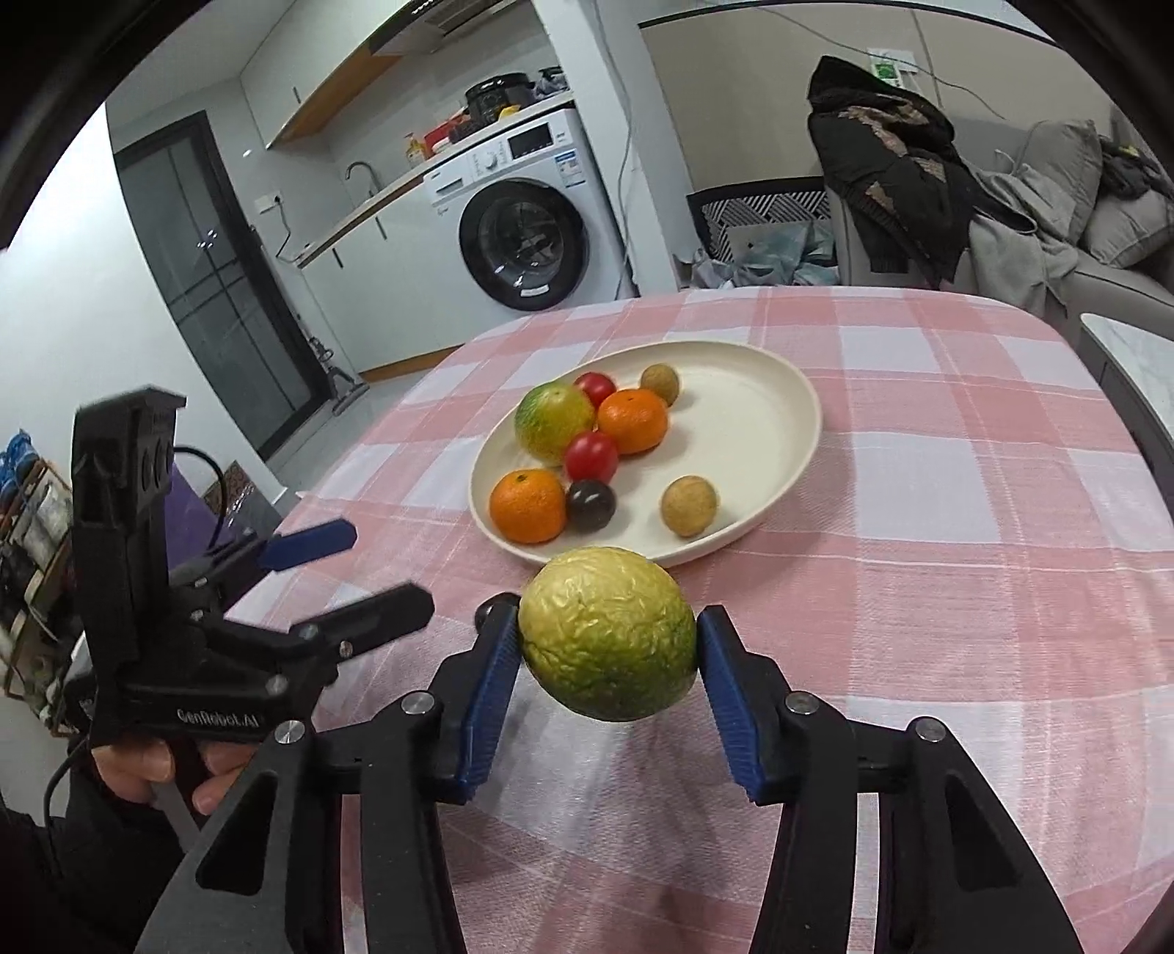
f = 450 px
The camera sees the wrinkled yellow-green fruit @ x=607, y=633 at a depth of 10.3 centimetres.
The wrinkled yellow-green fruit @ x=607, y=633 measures 4.6 centimetres across.
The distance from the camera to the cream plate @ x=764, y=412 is 24.8 centimetres.
